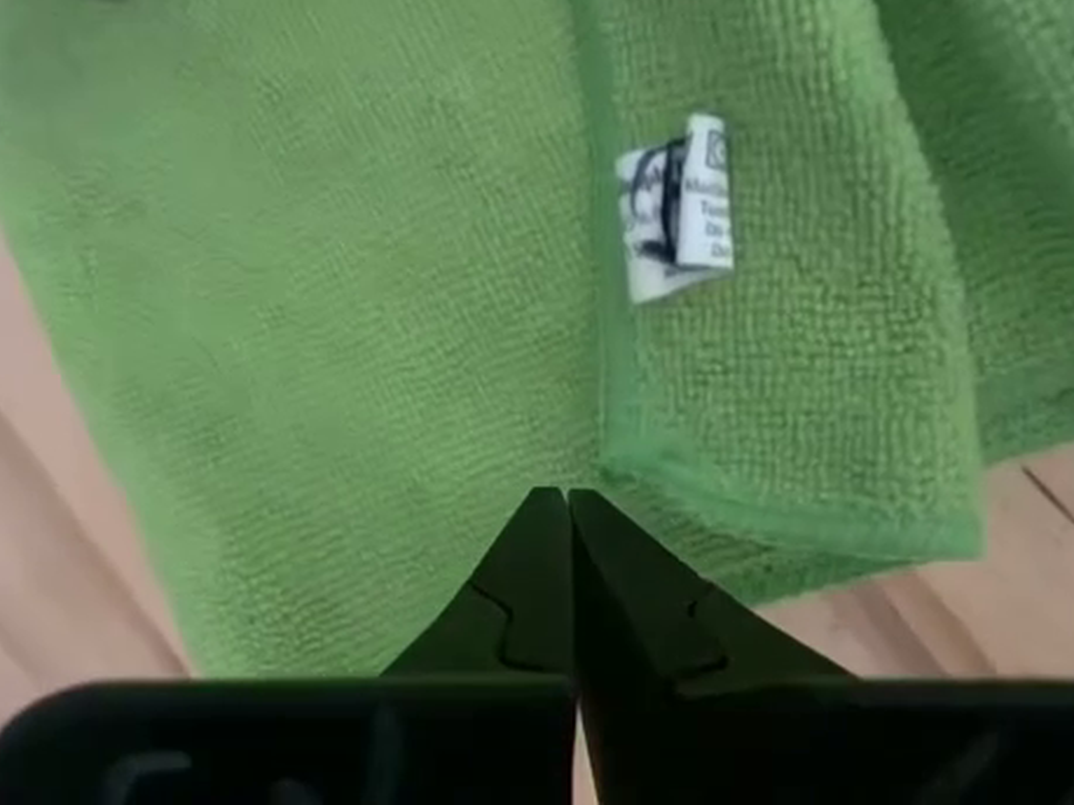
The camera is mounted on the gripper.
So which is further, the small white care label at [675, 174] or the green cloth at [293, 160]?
I think the green cloth.

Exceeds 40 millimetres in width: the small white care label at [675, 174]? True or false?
false

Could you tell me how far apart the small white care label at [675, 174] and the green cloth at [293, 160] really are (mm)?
Looks like 69 millimetres.

